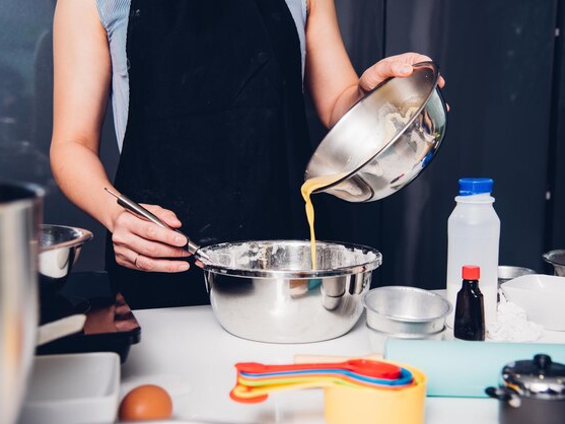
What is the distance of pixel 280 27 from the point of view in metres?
1.57

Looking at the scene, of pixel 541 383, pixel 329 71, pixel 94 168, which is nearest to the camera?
pixel 541 383

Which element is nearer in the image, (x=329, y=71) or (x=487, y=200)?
(x=487, y=200)

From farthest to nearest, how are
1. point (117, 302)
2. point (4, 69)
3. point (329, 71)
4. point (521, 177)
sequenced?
point (521, 177)
point (4, 69)
point (329, 71)
point (117, 302)

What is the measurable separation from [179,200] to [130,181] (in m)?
0.13

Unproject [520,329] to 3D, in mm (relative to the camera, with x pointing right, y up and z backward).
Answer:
(379, -187, -985)

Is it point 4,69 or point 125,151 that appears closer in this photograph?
point 125,151

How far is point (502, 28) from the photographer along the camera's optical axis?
2645 mm

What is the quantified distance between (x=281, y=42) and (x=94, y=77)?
47 cm

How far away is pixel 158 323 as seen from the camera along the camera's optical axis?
1.10 metres

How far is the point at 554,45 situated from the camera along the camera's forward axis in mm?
2695

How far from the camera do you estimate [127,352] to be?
84cm

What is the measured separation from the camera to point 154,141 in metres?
1.49

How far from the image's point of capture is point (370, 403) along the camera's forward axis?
0.67m

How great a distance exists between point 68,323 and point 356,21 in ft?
6.78

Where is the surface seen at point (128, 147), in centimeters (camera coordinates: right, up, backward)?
(-37, 16, -149)

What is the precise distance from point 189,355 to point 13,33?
5.89 ft

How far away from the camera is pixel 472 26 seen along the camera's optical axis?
103 inches

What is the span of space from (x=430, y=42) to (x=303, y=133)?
3.87 ft

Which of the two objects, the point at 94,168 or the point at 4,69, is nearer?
the point at 94,168

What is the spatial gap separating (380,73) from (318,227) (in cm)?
50

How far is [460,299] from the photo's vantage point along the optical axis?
3.13 feet

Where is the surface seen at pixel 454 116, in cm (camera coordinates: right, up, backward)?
(74, 41, -264)
